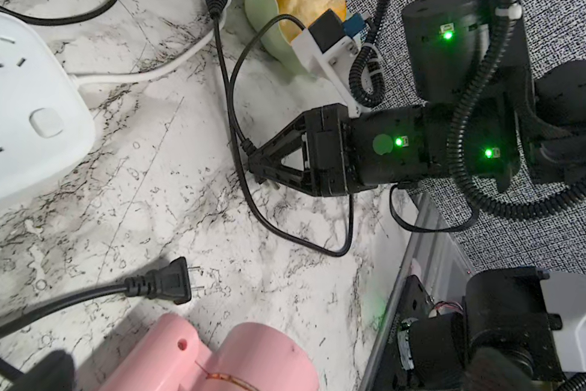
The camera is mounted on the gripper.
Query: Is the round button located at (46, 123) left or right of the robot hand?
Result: left
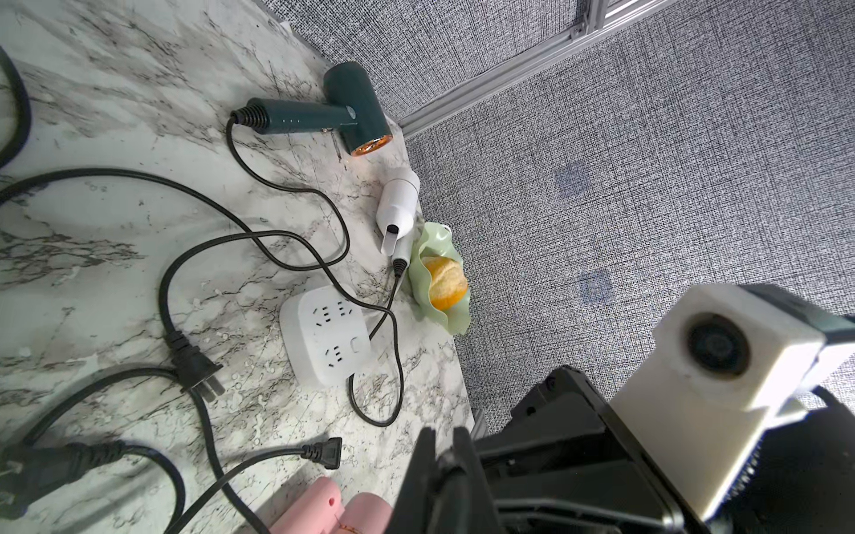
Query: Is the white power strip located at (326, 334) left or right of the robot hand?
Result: left
